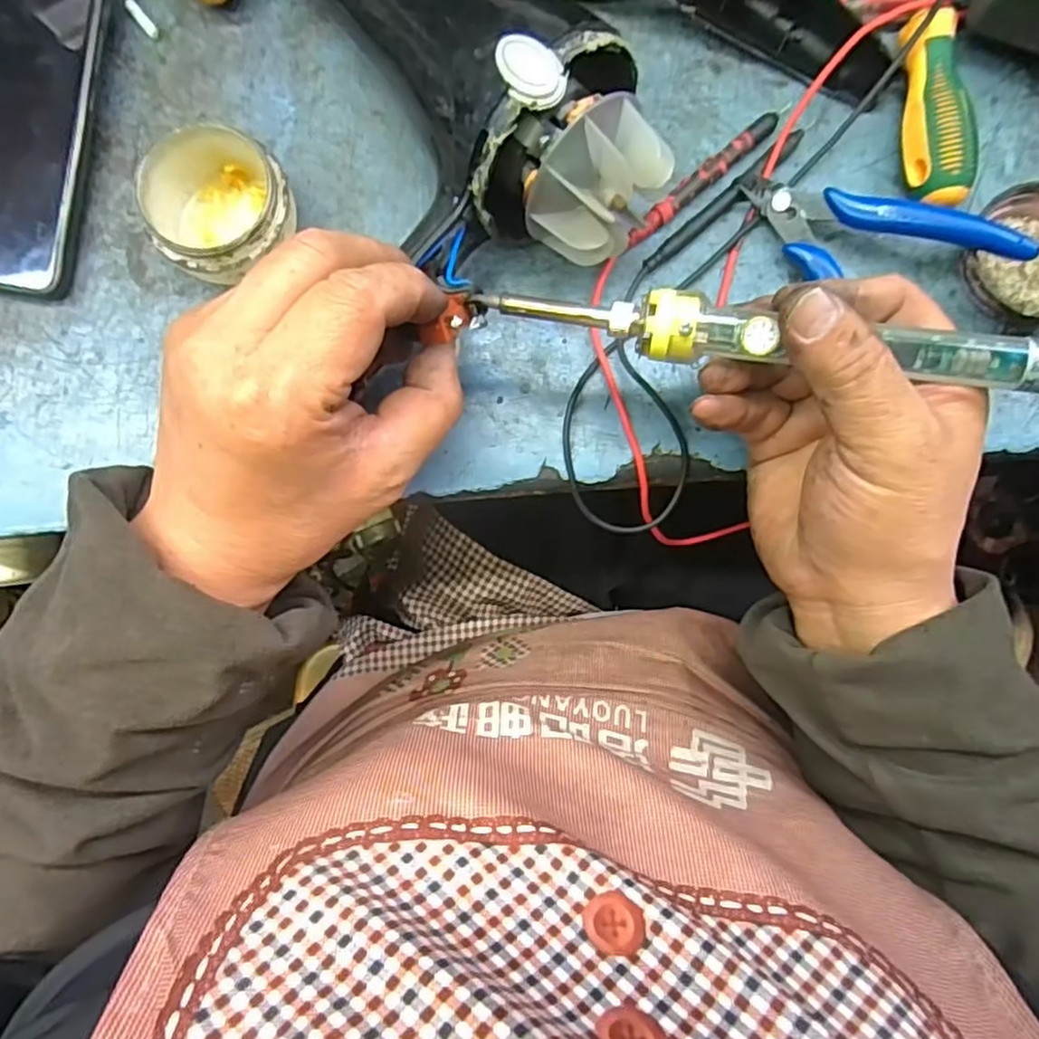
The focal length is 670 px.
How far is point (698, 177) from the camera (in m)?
0.314
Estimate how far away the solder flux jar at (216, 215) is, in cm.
30.2
